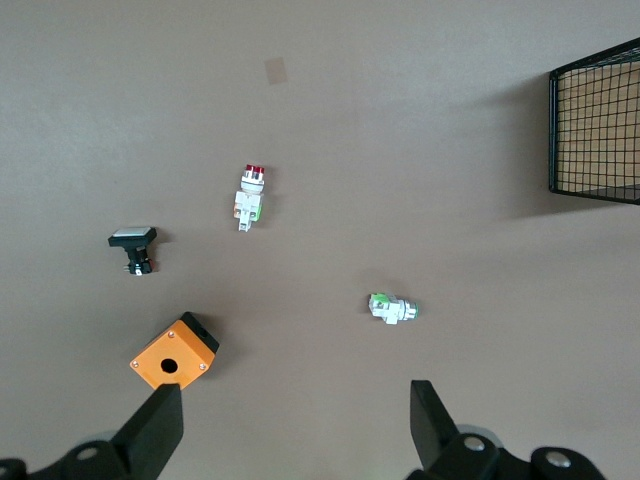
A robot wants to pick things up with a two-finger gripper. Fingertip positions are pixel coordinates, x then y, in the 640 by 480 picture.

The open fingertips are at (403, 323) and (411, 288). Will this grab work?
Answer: Yes

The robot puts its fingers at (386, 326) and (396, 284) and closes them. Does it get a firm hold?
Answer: Yes

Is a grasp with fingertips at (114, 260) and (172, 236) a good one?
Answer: Yes

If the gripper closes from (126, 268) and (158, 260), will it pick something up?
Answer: Yes

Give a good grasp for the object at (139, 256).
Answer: [[118, 221], [156, 276]]

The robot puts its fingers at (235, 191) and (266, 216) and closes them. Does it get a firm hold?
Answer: Yes

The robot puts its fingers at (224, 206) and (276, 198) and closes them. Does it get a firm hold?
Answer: Yes

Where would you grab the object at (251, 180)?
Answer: [[232, 193], [270, 200]]

